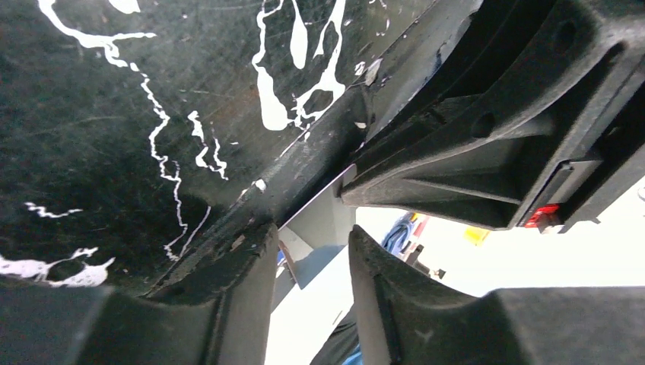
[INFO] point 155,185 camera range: 7.7cm
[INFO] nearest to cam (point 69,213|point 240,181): point 69,213
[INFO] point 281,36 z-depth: 8.4cm
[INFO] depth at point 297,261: 19.2cm
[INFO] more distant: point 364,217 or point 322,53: point 364,217
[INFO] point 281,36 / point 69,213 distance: 6.2cm
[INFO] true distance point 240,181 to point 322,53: 4.7cm
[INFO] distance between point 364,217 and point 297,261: 11.9cm
